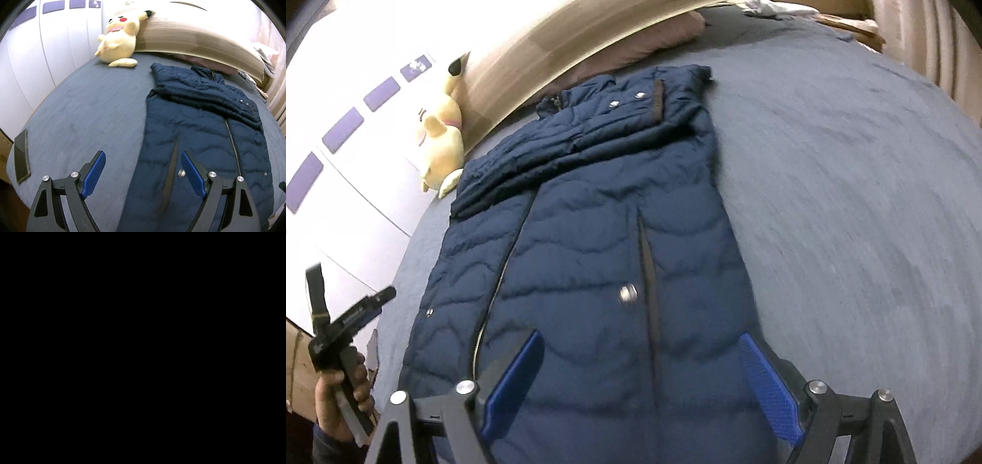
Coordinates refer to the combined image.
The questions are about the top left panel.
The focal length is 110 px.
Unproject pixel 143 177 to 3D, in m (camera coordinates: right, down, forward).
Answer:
(0.000, 0.086, 0.156)

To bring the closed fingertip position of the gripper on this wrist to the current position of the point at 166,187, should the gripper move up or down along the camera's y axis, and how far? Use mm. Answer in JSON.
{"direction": "down", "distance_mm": 66}

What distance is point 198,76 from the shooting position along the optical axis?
32.0 cm

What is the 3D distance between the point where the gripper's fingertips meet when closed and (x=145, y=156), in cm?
5.0

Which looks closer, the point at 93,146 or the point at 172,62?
the point at 93,146

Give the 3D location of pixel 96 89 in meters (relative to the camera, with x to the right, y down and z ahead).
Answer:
(-0.146, -0.105, 0.315)

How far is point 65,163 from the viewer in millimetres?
165

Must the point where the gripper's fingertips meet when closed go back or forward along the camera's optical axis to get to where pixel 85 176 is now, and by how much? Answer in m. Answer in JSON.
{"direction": "back", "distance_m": 0.062}

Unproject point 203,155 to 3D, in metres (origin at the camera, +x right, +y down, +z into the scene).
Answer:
(0.114, 0.061, 0.176)

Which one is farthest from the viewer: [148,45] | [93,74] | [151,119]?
[148,45]

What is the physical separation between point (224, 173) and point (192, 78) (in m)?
0.292

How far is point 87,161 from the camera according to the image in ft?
0.580

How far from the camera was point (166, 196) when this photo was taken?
0.443 feet

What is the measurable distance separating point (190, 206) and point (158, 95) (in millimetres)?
258

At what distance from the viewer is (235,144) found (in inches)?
7.48

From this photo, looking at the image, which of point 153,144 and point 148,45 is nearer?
point 153,144

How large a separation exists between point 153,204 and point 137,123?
16.6cm

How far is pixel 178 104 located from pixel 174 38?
17.59 inches

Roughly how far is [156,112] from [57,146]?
239 mm

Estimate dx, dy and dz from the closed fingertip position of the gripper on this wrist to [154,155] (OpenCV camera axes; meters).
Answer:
(0.020, 0.020, 0.045)

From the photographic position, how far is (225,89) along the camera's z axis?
282 millimetres

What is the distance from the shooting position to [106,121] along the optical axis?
0.237 m

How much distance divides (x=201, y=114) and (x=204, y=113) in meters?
0.014

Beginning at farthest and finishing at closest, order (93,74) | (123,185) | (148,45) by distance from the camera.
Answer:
(148,45) → (93,74) → (123,185)

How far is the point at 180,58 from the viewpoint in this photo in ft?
1.820

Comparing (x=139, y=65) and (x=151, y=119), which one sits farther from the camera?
(x=139, y=65)

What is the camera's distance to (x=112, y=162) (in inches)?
7.16
